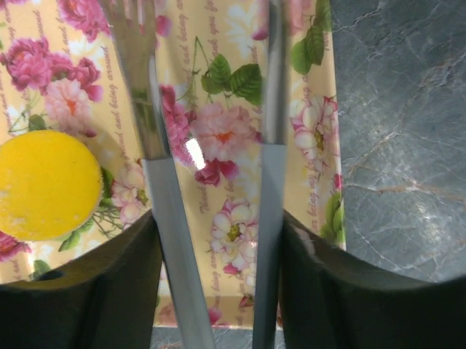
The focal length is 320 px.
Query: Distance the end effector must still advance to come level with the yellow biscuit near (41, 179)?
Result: 0.014 m
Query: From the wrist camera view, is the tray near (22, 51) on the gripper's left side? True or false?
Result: True
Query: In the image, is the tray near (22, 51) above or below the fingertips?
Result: Above
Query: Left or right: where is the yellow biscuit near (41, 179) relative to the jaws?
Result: Left
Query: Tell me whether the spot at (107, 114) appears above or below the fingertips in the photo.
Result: Above
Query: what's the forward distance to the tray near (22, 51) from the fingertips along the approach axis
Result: 0.088 m
